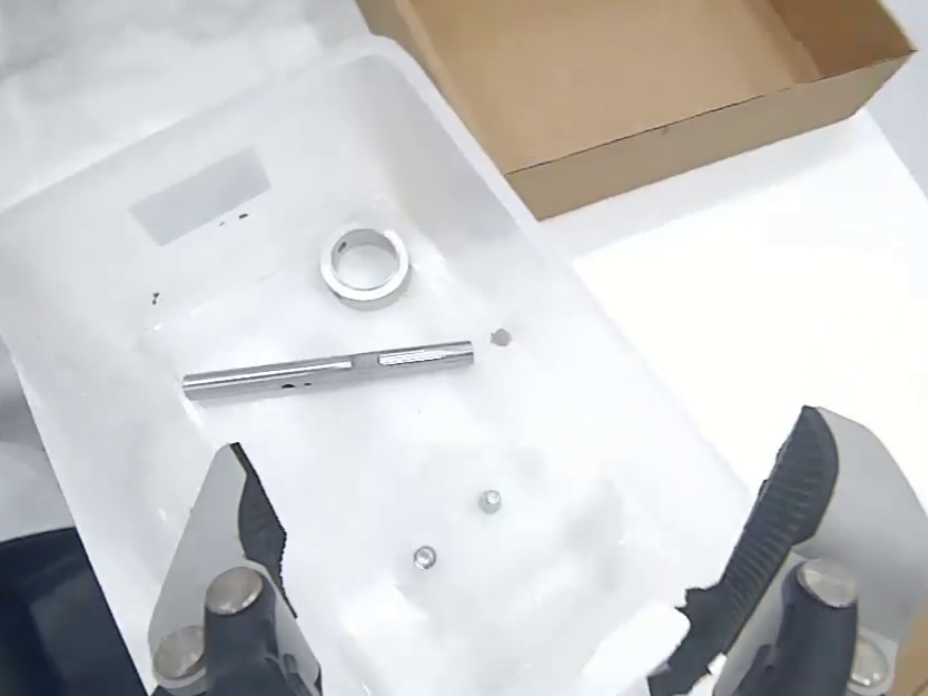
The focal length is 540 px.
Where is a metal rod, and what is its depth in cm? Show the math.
Pixel: (362, 365)
Edges: (182, 389), (473, 353)
Apparent size = sqrt((473 - 182)^2 + (389 - 353)^2) = 293 px
Physical size: about 15.0 cm
Distance = focal length * physical size / apparent size = 540 * 15.0 / 293 = 27.6 cm
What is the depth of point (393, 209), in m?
0.32
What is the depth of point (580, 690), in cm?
27.4
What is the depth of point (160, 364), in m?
0.28
